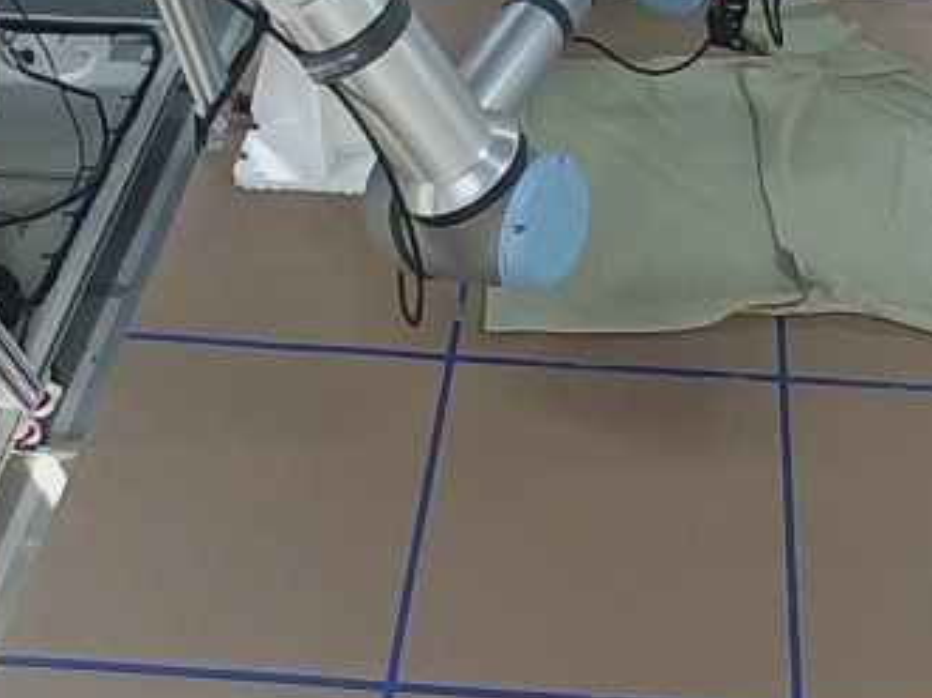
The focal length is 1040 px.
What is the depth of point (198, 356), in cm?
125.7
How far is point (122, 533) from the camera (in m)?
1.119
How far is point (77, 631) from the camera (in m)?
1.055
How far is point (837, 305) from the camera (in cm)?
128.3
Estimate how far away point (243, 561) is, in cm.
110.0
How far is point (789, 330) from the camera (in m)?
1.277
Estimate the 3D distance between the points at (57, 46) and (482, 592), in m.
2.435
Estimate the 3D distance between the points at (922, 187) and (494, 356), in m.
0.638
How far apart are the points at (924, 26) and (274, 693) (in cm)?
135.7
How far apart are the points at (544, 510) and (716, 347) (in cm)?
30.6
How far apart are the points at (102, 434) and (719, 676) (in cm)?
74.0
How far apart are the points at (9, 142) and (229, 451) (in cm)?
178.8
